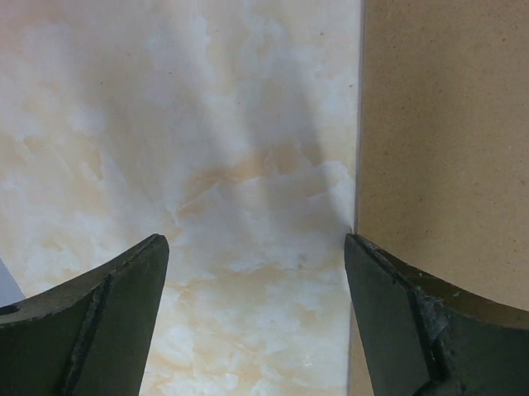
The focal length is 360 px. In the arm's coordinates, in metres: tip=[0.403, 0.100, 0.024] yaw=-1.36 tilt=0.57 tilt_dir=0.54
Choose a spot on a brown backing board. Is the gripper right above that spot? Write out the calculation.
Brown backing board: pixel (480, 165)
Spot straight below the gripper: (260, 234)
Gap right in the picture ≈ 0.081 m
Gap up in the picture ≈ 0.037 m
Picture right, in the arm's axes = (cos(yaw), sin(yaw)) = (cos(-1.36), sin(-1.36)) = (0.209, -0.978)
Picture up, in the arm's axes = (-sin(yaw), cos(yaw)) = (0.978, 0.209)
Move = gap right × picture right + gap up × picture up = 0.081 × (0.209, -0.978) + 0.037 × (0.978, 0.209) = (0.053, -0.071) m
Target = tip + move = (0.403, 0.100) + (0.053, -0.071) = (0.456, 0.029) m
Distance to move = √(0.053² + (-0.071)²) = 0.089 m
Lined up (within 0.02 m)? 0.089 ≥ 0.02, so no
